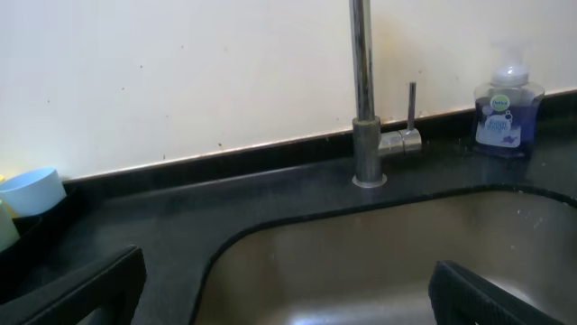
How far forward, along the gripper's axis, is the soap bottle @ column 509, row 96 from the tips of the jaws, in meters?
0.321 m
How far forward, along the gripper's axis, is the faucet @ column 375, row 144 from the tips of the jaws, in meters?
0.284 m
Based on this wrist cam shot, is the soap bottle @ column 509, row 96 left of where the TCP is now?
no
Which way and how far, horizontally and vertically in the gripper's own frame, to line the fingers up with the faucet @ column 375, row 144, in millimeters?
right by 111 mm; down by 87 mm
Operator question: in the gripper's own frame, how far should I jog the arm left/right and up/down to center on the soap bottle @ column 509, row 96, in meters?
right by 0.292 m; down by 0.030 m
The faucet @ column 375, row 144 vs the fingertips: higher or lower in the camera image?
higher
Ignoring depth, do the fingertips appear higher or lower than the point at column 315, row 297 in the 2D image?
higher
